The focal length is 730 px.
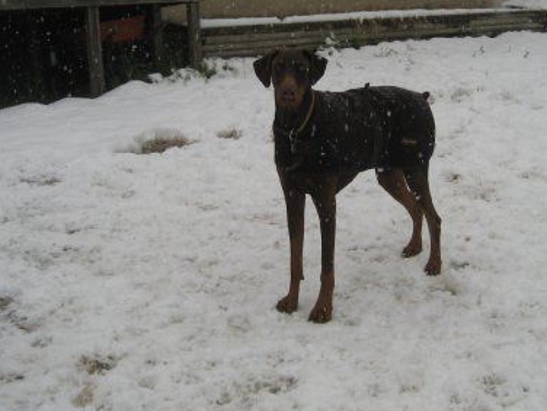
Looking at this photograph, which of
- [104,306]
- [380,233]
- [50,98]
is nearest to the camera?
[104,306]

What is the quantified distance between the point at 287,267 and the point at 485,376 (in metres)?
1.59

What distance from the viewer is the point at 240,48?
9.60 metres

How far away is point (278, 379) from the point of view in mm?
3437

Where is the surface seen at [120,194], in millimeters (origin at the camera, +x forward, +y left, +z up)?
(5655, 1177, 87)

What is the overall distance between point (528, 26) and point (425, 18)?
242cm

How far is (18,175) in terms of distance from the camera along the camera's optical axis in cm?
593

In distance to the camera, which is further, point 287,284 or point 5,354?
point 287,284

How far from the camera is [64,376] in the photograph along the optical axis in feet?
11.3

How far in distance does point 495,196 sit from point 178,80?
4288 millimetres

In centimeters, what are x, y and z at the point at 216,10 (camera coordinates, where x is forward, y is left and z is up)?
(1049, 83, 282)

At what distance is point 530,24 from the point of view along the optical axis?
40.8 ft

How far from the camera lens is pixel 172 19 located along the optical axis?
400 inches

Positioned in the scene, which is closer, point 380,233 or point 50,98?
point 380,233

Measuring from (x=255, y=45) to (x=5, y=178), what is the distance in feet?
15.3

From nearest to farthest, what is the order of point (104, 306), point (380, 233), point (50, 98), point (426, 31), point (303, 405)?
point (303, 405)
point (104, 306)
point (380, 233)
point (50, 98)
point (426, 31)

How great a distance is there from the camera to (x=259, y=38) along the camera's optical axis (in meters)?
9.74

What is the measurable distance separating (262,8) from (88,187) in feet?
19.8

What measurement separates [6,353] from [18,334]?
18 cm

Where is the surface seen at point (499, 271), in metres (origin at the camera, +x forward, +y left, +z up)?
(4.45, -1.38, -0.40)

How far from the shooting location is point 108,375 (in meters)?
3.46

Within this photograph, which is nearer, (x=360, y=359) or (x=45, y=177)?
(x=360, y=359)

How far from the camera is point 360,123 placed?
13.2 feet
